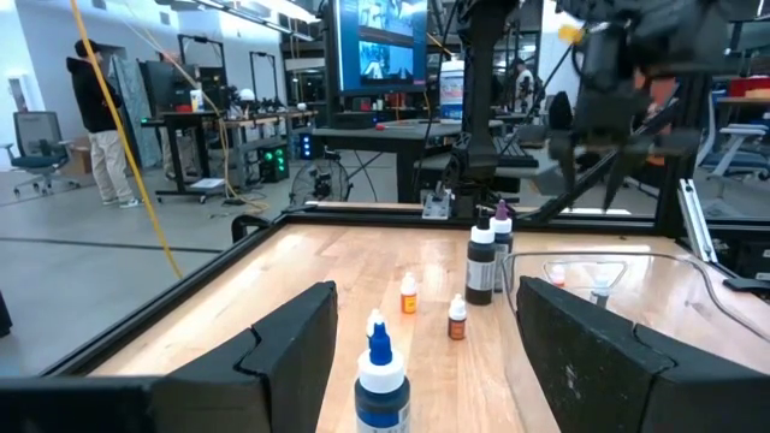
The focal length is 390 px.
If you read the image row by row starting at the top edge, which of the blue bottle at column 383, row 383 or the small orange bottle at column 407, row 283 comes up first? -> the small orange bottle
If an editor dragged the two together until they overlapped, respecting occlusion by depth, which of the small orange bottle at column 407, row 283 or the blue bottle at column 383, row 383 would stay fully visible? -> the blue bottle
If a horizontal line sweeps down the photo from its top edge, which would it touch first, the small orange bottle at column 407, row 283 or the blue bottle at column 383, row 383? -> the small orange bottle
